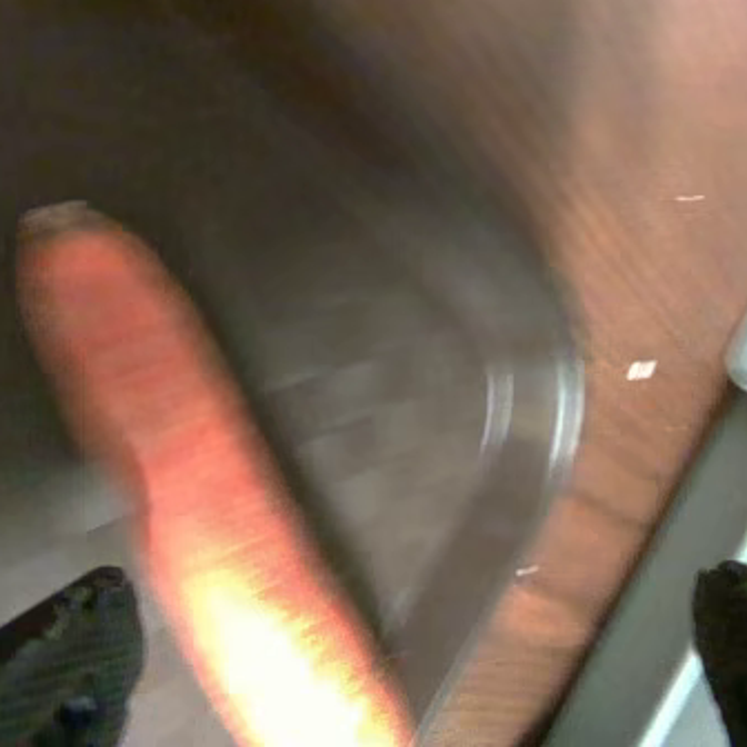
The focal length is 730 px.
Distance and direction, both horizontal and vertical, from the gripper's aim to the carrot, in centimetres?
left: 2; down: 3

How far back from the lens is the carrot, in centimetres?
13

